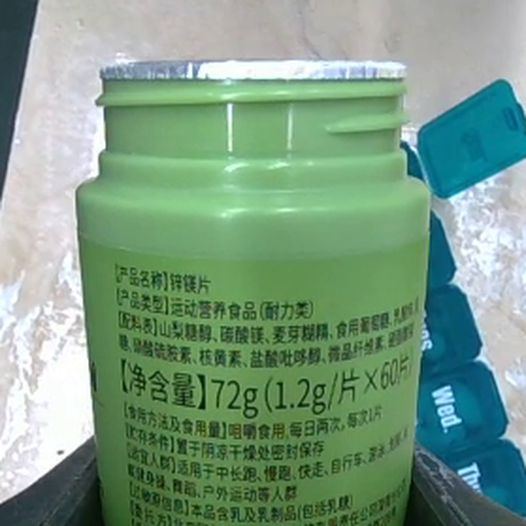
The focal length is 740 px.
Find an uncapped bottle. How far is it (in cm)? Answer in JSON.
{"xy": [249, 293], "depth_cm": 8.6}
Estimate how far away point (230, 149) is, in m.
0.083
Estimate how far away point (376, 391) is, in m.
0.096
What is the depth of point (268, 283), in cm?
8.6
